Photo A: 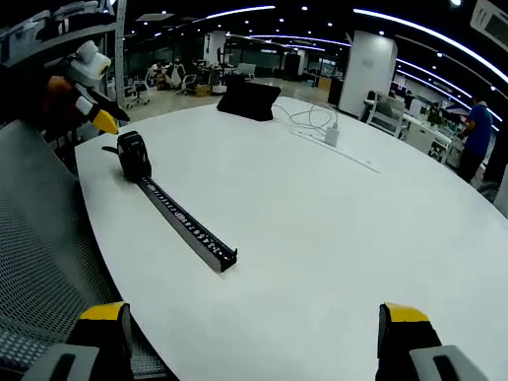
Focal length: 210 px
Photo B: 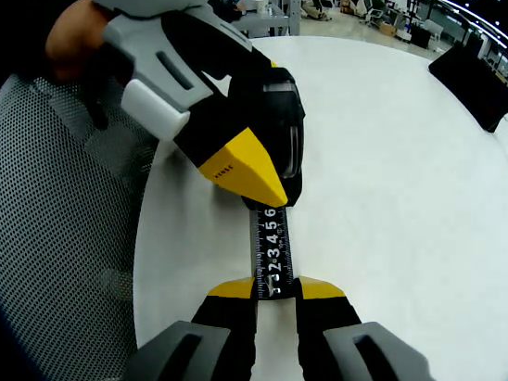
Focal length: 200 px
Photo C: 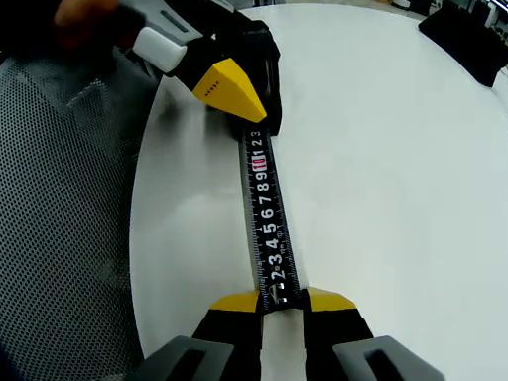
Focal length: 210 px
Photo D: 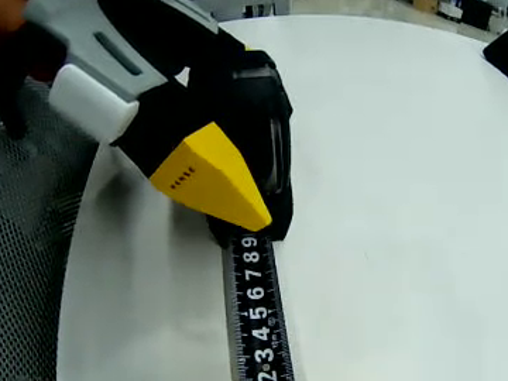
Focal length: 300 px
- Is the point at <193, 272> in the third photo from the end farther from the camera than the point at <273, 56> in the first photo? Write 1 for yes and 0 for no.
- 0
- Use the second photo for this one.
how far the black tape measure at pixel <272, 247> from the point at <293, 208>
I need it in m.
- 0.039 m
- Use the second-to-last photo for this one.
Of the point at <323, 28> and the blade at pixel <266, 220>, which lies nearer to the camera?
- the blade at pixel <266, 220>
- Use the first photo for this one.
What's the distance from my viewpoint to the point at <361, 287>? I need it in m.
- 0.225 m
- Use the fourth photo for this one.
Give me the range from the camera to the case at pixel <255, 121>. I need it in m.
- 0.125 m
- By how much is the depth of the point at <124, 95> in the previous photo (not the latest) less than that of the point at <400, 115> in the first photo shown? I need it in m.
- 2.022 m
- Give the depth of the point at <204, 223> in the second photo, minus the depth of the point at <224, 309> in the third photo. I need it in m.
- 0.073 m
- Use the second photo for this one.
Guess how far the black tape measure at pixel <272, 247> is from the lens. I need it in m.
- 0.131 m
